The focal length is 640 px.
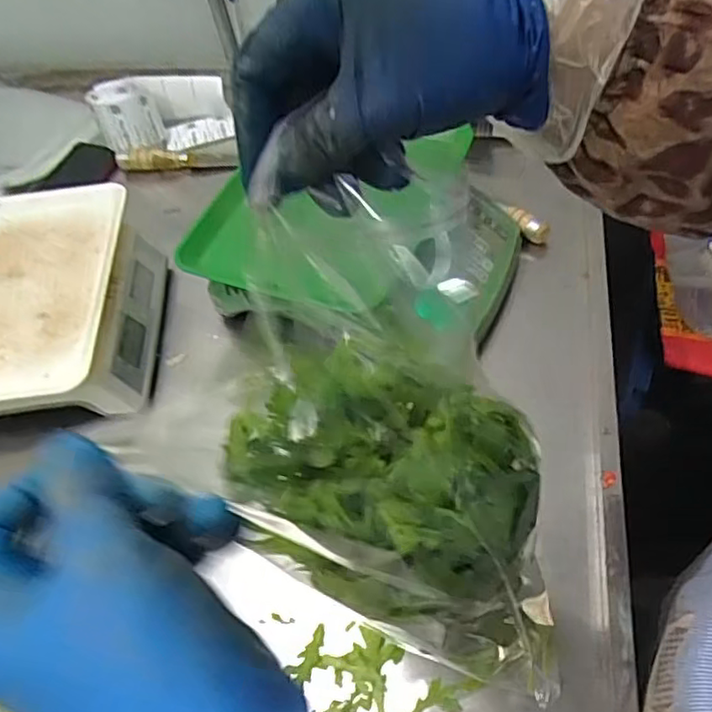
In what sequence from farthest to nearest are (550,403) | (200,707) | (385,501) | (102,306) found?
(102,306)
(550,403)
(385,501)
(200,707)

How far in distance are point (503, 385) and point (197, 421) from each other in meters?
0.33

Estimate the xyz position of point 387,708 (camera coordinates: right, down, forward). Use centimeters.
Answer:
(2.5, 27.1, 46.0)

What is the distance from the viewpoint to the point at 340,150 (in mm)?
245

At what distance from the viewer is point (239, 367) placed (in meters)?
0.73

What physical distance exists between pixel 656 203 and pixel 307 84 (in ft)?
0.57

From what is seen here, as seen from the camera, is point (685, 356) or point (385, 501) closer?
point (385, 501)

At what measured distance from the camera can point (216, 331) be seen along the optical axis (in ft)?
2.39

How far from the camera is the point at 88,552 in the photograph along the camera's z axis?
0.17 meters

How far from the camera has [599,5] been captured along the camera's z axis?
0.748 feet

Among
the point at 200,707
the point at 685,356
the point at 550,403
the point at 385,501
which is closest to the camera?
the point at 200,707

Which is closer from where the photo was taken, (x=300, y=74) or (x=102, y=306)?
(x=300, y=74)

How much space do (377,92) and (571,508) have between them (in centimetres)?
42.9

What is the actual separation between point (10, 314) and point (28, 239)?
10.0 centimetres

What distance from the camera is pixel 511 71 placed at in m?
0.24

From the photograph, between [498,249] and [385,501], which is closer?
[385,501]

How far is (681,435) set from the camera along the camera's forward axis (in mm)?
955

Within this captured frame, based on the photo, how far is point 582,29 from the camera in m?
0.23

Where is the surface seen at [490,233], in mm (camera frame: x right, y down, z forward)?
(150, -130, 696)

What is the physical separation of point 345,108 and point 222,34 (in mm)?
870

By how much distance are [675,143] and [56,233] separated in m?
0.64

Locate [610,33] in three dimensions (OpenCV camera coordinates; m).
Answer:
(0.093, -0.114, 0.232)

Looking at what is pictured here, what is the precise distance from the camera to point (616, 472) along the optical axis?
0.53m
